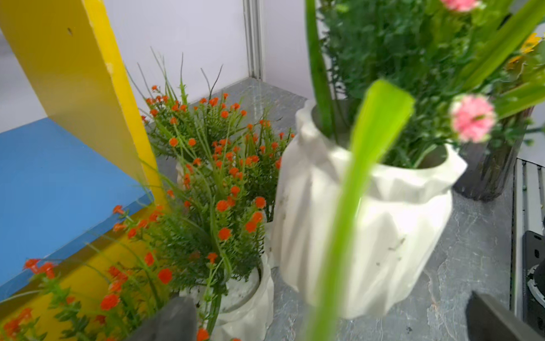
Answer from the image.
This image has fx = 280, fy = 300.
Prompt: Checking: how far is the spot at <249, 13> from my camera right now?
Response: 76.6 cm.

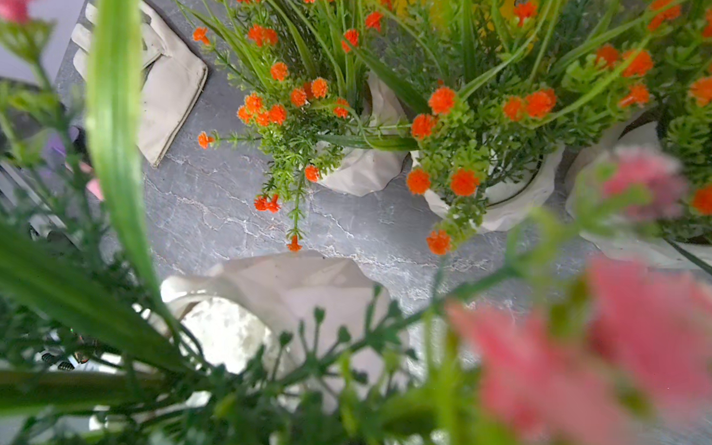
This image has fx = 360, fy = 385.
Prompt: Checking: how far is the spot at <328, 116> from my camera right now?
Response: 19.1 cm.

